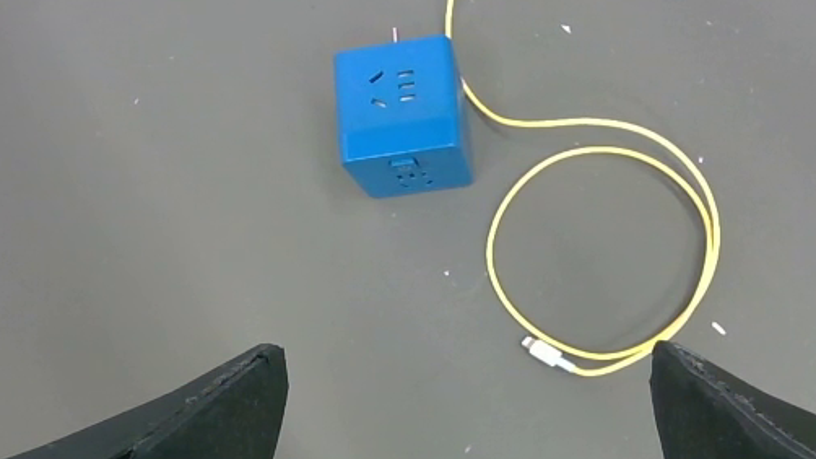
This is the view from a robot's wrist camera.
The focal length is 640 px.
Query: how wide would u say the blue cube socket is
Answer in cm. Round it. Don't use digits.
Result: six centimetres
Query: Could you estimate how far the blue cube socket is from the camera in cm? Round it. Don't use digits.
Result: thirty centimetres
